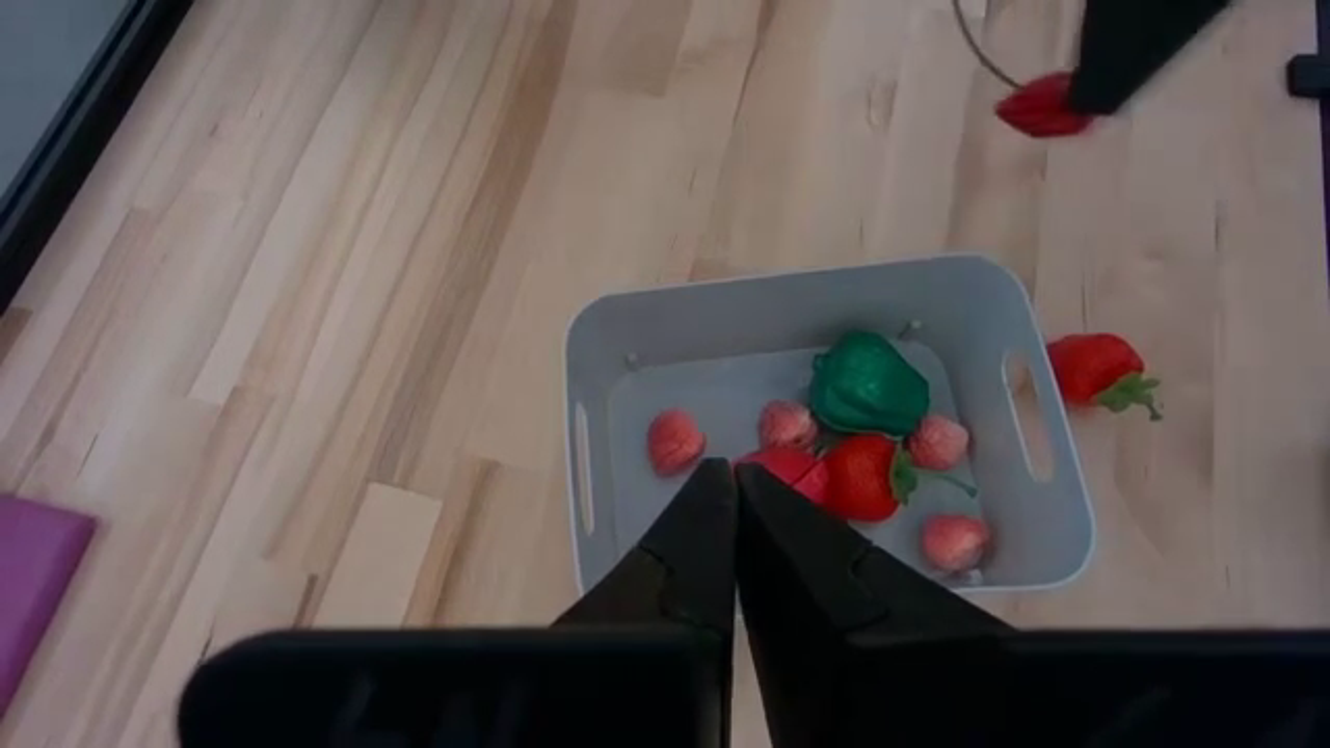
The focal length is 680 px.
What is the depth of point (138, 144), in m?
0.424
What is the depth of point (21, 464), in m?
0.357
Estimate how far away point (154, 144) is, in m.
0.424
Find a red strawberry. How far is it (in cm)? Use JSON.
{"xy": [1035, 113], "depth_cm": 20.3}
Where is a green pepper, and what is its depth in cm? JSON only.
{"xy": [869, 391], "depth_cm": 30.8}
